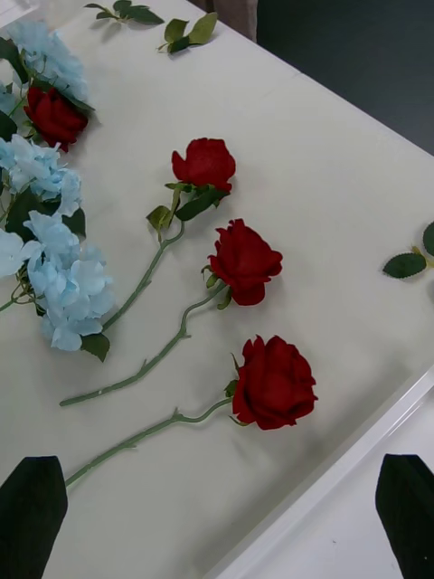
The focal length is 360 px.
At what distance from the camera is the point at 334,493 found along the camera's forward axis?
321 mm

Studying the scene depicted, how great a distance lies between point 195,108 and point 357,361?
0.444 m

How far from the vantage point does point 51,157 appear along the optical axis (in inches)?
19.29

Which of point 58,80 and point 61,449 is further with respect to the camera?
point 58,80

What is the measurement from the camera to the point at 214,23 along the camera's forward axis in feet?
1.986

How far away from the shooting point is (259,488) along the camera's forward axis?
1.120 ft

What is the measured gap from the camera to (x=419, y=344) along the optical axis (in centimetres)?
36.7

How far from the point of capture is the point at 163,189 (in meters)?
0.503

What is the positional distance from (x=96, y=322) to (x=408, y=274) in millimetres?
348

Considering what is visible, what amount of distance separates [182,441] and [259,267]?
0.201 meters

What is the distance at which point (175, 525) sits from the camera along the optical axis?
34.1cm

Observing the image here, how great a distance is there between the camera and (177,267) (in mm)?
451

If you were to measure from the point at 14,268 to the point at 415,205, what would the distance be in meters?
0.449

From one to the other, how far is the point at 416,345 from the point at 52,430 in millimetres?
405

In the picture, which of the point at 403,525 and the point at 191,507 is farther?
the point at 191,507

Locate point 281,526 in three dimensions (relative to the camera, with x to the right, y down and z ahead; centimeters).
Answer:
(5.8, 19.8, 29.5)

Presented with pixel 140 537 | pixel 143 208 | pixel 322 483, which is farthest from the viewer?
pixel 143 208

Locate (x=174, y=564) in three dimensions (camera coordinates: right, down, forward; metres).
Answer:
(-0.036, 0.256, 0.329)

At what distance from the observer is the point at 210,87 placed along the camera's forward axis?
57.0 cm

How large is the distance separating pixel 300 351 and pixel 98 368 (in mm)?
233

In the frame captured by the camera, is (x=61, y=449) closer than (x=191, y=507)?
No

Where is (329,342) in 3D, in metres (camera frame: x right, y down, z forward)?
(0.127, 0.056, 0.383)

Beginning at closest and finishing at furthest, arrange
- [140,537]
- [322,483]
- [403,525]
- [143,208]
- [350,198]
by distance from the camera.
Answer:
[403,525]
[322,483]
[140,537]
[350,198]
[143,208]
